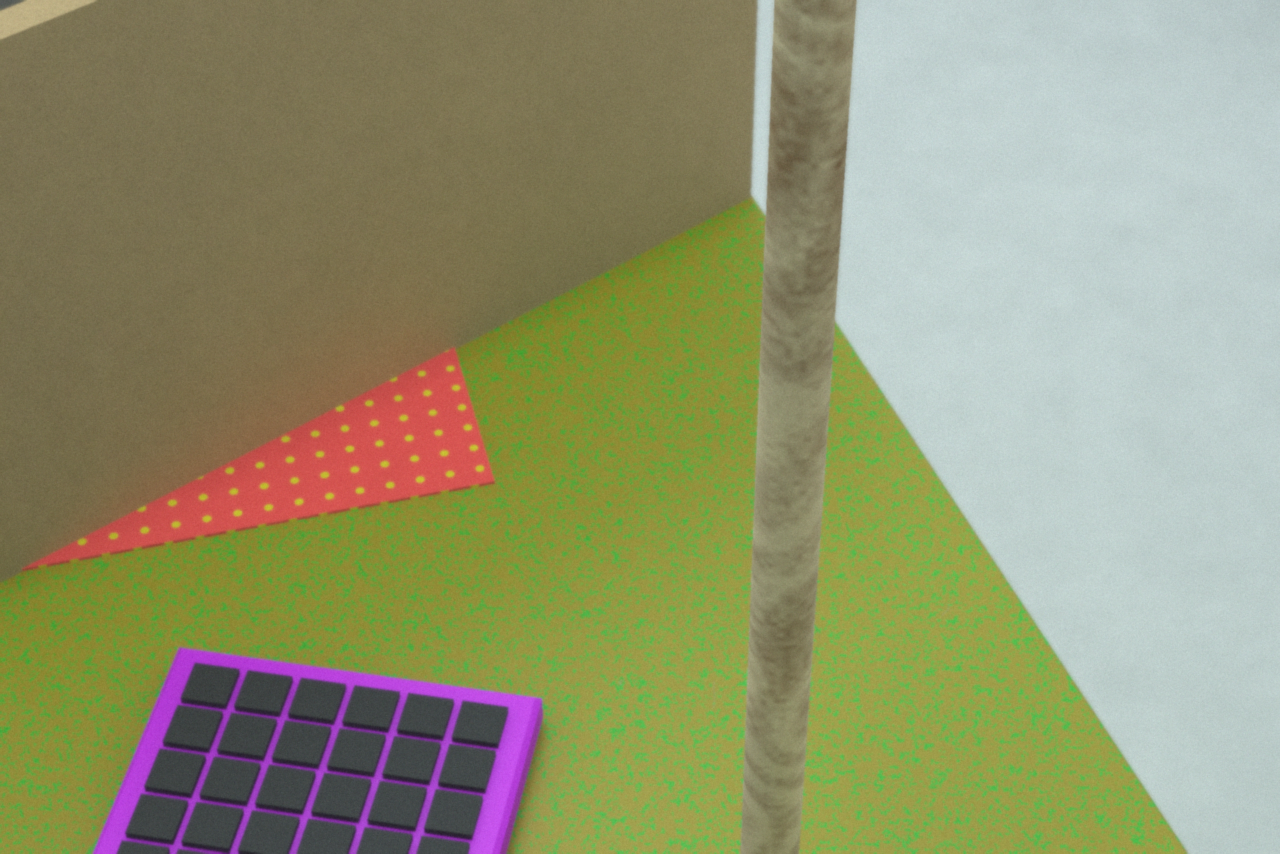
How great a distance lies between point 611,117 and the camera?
0.956m

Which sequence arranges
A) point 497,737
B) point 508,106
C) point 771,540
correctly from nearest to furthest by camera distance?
1. point 771,540
2. point 497,737
3. point 508,106

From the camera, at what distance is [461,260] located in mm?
947

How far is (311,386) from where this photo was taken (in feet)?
3.062

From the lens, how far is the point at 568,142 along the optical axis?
37.34 inches

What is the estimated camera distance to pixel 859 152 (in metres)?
2.329

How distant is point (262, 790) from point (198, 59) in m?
0.243

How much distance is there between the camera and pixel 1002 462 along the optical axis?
2028 millimetres

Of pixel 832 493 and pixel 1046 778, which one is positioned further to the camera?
pixel 832 493

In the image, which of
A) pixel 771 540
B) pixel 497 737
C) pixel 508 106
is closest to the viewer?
pixel 771 540

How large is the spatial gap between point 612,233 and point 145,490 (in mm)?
222

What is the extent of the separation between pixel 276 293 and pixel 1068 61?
1.671 meters

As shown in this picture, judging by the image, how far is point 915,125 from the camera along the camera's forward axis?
7.741ft

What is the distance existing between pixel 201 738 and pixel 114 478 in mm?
127

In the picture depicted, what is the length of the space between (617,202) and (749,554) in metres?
0.175

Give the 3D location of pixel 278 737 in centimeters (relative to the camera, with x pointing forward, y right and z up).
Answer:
(81.7, -12.2, -10.5)

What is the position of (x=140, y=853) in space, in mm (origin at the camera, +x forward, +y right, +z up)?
(779, -161, -137)

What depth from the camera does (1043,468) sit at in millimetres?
2023

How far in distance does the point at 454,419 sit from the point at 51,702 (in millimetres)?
193

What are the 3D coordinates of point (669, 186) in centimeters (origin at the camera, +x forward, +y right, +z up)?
(100.4, 1.2, 10.0)

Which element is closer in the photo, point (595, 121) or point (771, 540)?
point (771, 540)

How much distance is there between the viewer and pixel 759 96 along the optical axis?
2.394 meters
